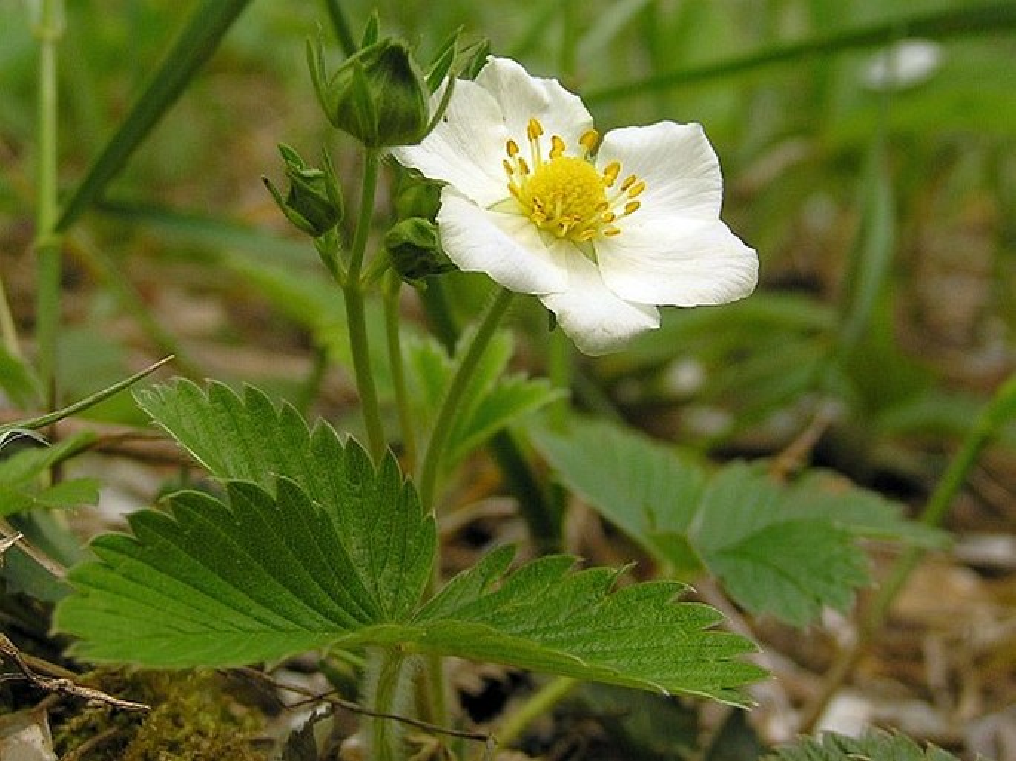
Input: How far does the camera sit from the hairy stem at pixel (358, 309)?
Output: 10.8 centimetres
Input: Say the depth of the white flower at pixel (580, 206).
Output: 11.2 centimetres
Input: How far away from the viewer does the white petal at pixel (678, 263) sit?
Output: 11.2 centimetres
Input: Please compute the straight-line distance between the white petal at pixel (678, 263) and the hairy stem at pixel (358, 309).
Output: 1.9 centimetres
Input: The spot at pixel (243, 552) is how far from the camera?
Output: 10.2 centimetres
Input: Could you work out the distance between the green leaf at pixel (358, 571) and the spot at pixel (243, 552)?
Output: 0.6 centimetres
